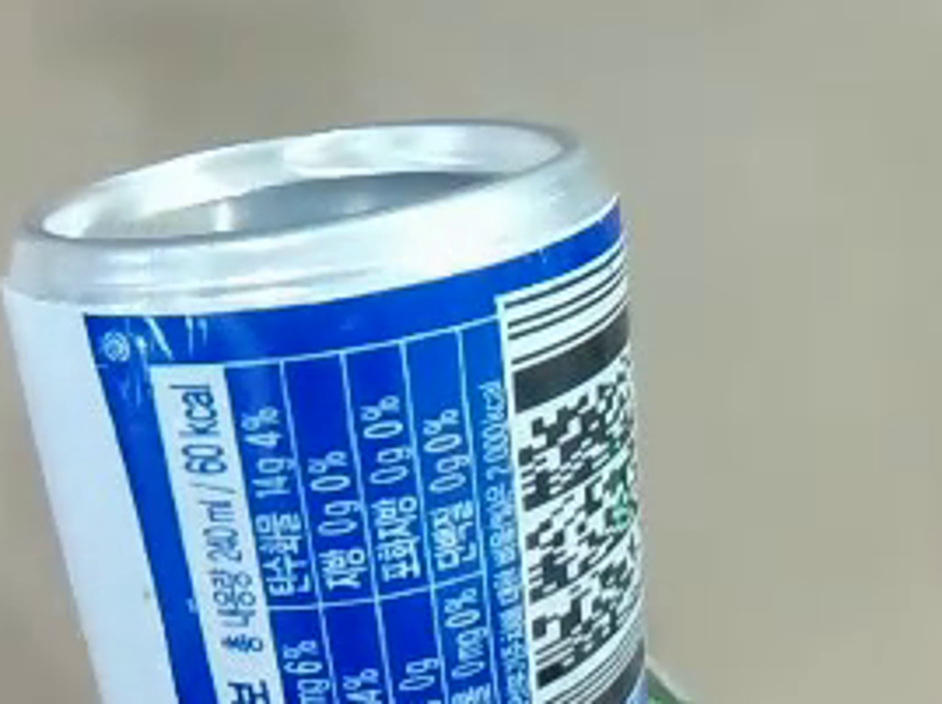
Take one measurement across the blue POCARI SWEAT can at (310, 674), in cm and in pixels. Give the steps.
True size ≈ 4.4 cm
Opposite edges: (104, 688), (642, 653)
Apparent size = √((642 - 104)² + (688 - 653)²) = 539 px
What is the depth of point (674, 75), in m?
0.393
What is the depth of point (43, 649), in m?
0.389
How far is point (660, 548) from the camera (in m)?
0.424
